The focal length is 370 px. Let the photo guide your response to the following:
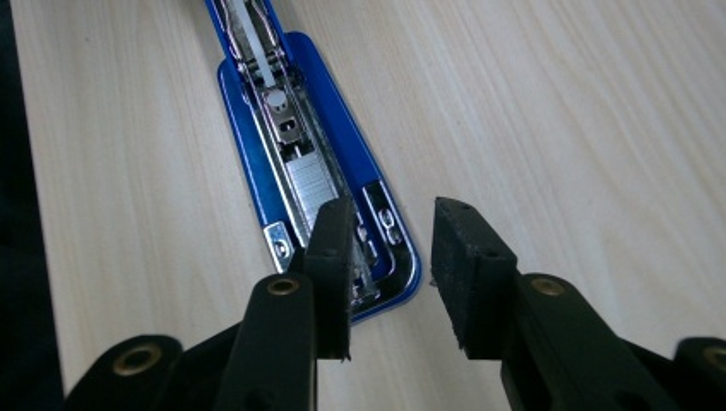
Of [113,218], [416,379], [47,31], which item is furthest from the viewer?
[47,31]

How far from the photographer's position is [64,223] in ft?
0.57

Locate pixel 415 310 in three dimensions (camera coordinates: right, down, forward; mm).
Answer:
(22, 45, 158)

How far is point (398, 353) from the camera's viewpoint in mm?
155

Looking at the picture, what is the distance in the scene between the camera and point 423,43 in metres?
0.18

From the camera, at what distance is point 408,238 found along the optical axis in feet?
0.50

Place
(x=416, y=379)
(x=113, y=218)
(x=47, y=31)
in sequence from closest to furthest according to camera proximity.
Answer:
(x=416, y=379), (x=113, y=218), (x=47, y=31)

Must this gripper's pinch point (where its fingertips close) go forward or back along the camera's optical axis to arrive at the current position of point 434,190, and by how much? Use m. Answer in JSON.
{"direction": "forward", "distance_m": 0.057}

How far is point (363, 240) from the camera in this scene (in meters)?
0.15

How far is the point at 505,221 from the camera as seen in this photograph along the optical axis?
16.5cm

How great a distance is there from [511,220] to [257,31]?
5.35 inches

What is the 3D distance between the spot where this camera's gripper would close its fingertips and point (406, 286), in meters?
0.04

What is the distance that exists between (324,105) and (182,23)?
95 millimetres

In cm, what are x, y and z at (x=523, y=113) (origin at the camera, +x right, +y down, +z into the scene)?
(7.6, -4.3, 17.5)

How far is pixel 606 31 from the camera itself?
7.18 inches

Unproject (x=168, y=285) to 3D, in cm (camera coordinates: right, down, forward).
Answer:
(-8.7, 3.6, 16.6)

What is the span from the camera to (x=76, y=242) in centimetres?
17.2

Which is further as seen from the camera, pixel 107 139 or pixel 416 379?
pixel 107 139

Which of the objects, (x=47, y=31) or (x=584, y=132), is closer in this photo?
(x=584, y=132)

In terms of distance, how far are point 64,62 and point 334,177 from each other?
16.3 centimetres

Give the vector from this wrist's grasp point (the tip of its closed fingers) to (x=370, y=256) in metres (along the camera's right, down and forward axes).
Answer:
(-0.005, 0.014, 0.039)

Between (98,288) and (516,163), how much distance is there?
19.8 centimetres

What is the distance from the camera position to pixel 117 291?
166mm

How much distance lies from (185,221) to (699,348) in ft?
0.58

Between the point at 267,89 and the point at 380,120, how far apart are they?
55 mm

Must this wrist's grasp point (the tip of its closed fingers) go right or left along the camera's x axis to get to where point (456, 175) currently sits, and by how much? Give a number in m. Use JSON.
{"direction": "right", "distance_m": 0.034}
